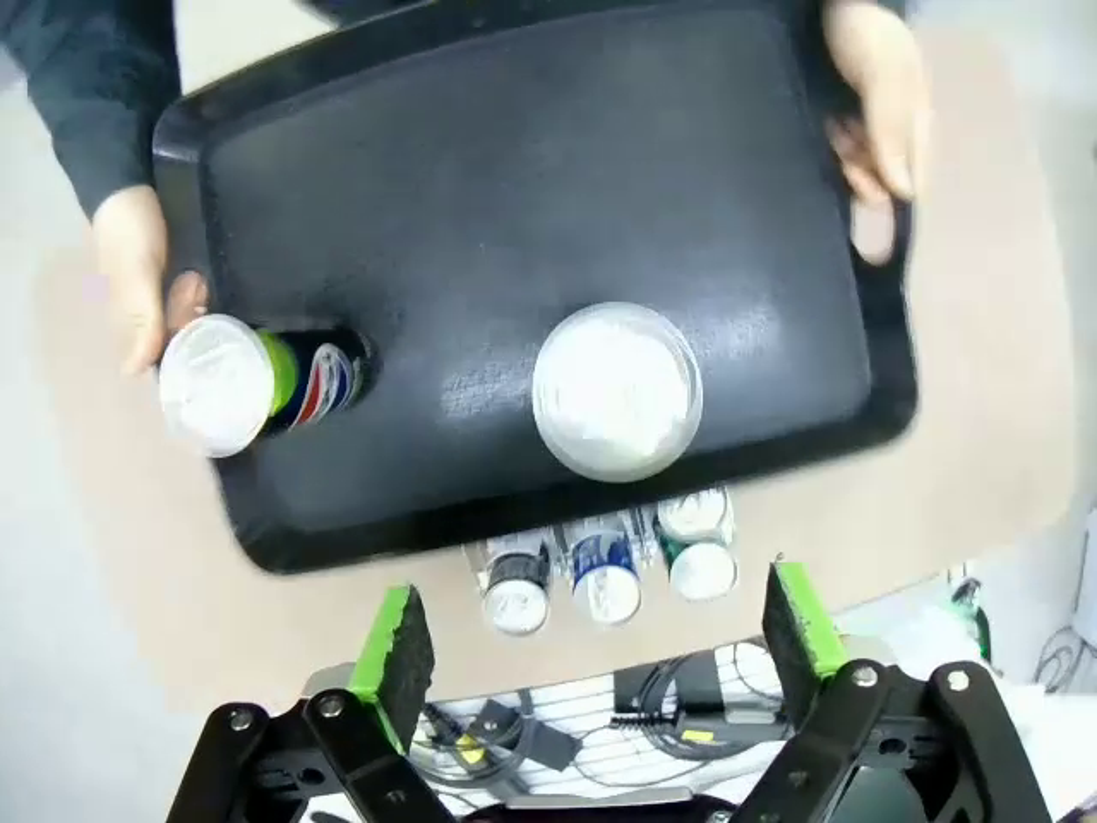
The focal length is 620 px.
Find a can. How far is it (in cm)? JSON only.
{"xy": [604, 564], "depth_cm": 44.4}
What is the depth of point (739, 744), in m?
0.78
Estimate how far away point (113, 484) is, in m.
0.60
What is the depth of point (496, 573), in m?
0.49
